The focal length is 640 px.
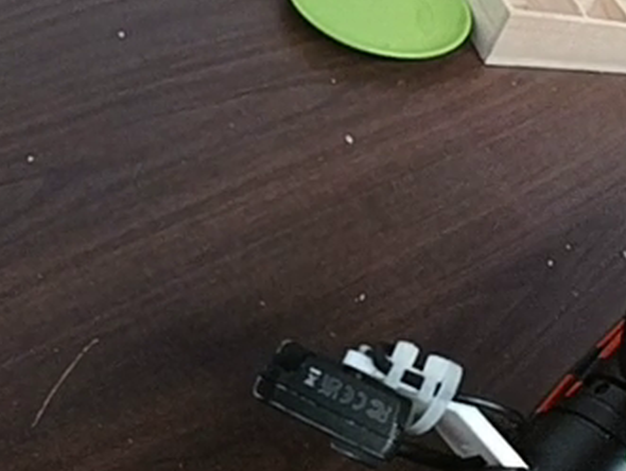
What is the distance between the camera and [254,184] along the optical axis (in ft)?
1.235

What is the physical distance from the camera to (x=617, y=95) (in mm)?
499

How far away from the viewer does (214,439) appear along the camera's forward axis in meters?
0.292

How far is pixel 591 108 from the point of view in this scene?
47.9 cm

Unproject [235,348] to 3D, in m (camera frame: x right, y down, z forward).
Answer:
(-0.039, 0.058, 0.319)

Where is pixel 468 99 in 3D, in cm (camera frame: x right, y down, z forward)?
(11.4, -10.0, 45.3)

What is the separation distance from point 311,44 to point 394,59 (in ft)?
0.208

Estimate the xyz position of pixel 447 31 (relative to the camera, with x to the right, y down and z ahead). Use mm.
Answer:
(105, -159, 473)

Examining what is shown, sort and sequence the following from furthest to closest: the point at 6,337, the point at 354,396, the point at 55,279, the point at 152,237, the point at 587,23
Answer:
the point at 587,23, the point at 152,237, the point at 55,279, the point at 6,337, the point at 354,396

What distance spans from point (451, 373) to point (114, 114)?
27.5 centimetres

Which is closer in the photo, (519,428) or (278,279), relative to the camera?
(519,428)

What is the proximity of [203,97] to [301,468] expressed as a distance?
0.790 feet

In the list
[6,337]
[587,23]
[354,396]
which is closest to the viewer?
[354,396]

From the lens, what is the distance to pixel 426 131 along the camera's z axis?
426mm

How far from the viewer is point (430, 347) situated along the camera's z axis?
33.9 cm

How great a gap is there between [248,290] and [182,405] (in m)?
0.073

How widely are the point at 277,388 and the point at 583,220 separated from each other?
287 mm

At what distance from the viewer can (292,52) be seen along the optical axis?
0.445m

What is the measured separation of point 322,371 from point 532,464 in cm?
8.0

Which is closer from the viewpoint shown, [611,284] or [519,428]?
[519,428]

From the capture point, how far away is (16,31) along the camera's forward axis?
41.0 cm

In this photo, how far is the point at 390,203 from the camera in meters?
0.388
